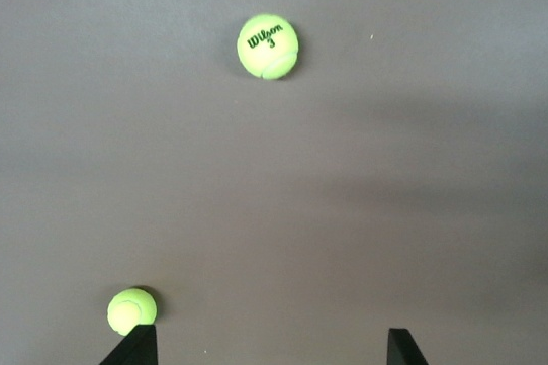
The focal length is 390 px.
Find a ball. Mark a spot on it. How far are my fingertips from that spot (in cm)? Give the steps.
Where the fingertips would meet: pixel (272, 349), depth ≈ 16.4 cm
Ball: pixel (268, 42), depth ≈ 41.8 cm
Forward = object depth − fingertip depth = 41.8 − 16.4 = 25.4 cm
Right of the fingertips ≈ -2.1 cm
Down from the fingertips ≈ -23.2 cm
Total distance = √(forward² + right² + down²) = √(25.4² + (-2.1)² + (-23.2)²) = 34.5 cm
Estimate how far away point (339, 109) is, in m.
0.50
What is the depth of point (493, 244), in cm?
55.6
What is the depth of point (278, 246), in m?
0.56
